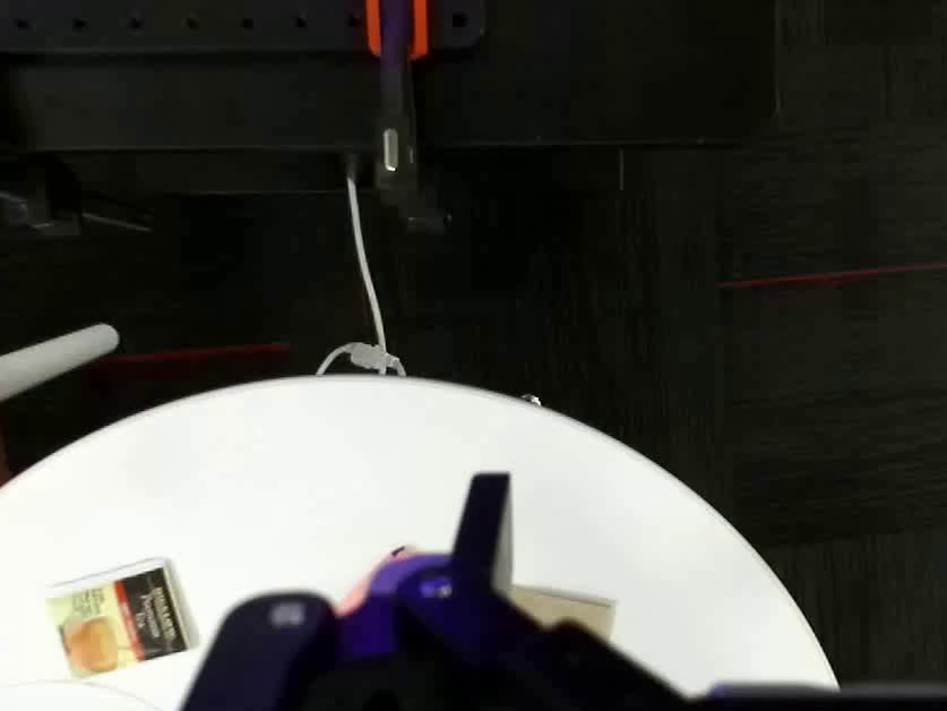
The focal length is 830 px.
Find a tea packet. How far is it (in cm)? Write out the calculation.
Pixel: (122, 617)
Edge pixels: (60, 637), (177, 602)
Apparent size = √((177 - 60)² + (637 - 602)²) = 122 px
True size ≈ 6.2 cm
Distance from the camera = focal length · true size / apparent size = 830 · 6.2 / 122 = 42.2 cm
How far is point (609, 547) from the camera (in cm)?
46.0
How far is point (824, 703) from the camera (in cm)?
9.4
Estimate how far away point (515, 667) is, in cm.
9.1
